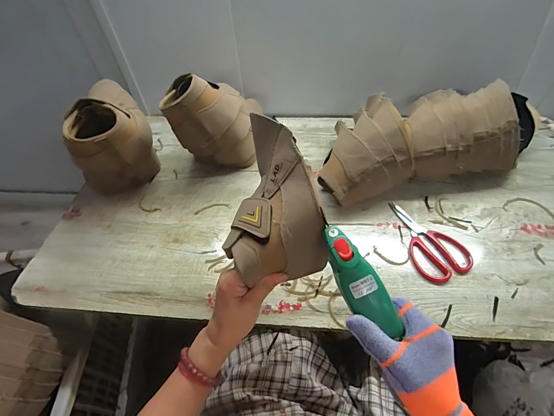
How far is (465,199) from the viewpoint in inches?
26.04

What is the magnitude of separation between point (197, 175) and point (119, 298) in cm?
33.4

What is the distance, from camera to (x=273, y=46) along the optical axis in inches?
31.19

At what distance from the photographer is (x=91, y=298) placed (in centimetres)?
53.8

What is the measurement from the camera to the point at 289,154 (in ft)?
1.167

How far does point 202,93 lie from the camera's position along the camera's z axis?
579 mm

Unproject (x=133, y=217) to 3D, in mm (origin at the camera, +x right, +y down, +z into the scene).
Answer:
(-325, 20, 670)

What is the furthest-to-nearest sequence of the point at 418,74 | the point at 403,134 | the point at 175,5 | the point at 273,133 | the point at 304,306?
1. the point at 418,74
2. the point at 175,5
3. the point at 403,134
4. the point at 304,306
5. the point at 273,133

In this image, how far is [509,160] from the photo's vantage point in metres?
0.658

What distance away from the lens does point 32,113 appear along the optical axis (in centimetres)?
163.3

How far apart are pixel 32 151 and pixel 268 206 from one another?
2078mm

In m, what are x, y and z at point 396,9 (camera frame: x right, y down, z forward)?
(0.303, -0.505, 0.753)

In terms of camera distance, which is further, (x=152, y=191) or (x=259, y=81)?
(x=259, y=81)

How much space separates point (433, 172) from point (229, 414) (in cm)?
59.9

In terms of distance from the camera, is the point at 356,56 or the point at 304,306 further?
the point at 356,56

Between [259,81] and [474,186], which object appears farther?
[259,81]

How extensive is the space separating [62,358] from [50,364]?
2.4cm

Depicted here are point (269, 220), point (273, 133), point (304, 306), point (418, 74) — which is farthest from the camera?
point (418, 74)

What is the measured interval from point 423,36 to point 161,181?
2.514ft

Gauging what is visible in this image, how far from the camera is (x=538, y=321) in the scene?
488 millimetres

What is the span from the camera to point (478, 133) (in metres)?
0.606

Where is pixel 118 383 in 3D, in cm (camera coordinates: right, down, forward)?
(-41.9, 46.5, 78.6)

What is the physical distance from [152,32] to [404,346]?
2.917 feet
